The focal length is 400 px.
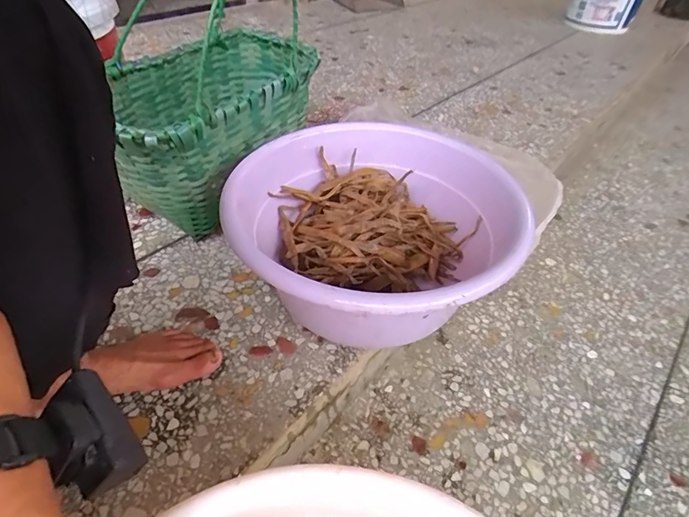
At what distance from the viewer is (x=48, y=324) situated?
0.921 feet

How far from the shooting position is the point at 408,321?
18.20 inches

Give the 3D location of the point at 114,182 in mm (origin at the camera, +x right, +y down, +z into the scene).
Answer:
(-163, -54, 285)

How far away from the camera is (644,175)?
113.4 centimetres

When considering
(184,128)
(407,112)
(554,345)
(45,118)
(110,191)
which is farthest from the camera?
(407,112)

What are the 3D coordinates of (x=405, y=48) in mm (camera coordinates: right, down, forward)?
(201, -694, 1332)

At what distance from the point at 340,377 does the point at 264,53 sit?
2.098ft

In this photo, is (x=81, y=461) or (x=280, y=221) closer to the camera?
(x=81, y=461)

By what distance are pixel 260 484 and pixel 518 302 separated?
0.636m

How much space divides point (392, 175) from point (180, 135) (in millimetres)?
321

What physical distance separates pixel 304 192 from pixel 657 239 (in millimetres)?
842

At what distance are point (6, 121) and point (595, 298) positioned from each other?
0.884 metres

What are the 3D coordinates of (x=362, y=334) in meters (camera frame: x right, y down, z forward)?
(0.022, 0.093, 0.488)

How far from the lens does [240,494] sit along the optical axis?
24.4 centimetres

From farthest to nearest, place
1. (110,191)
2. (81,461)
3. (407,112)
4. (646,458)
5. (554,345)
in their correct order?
1. (407,112)
2. (554,345)
3. (646,458)
4. (110,191)
5. (81,461)

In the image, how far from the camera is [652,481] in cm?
54.9

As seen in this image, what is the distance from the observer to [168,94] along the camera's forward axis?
718 mm

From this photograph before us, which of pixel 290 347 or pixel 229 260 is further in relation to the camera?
pixel 229 260

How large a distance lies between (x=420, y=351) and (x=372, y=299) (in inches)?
12.58

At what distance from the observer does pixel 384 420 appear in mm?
583

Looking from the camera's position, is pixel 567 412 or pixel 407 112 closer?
pixel 567 412

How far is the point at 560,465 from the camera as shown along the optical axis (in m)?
0.556

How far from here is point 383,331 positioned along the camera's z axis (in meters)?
0.474
